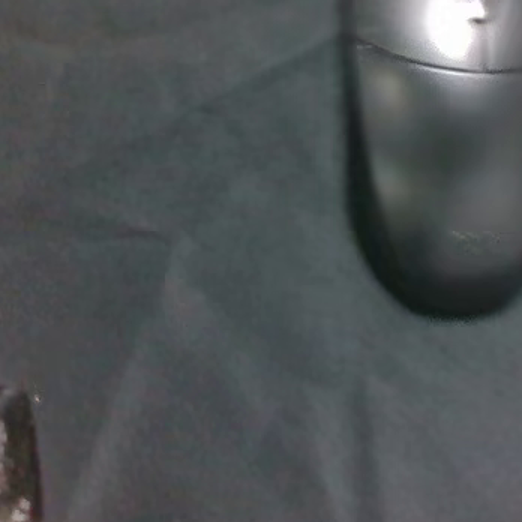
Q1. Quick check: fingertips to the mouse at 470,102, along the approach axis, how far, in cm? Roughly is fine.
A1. Measured along the approach axis, the fingertips are short of the mouse at 470,102 by 10 centimeters.

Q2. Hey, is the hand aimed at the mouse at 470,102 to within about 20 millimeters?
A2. No

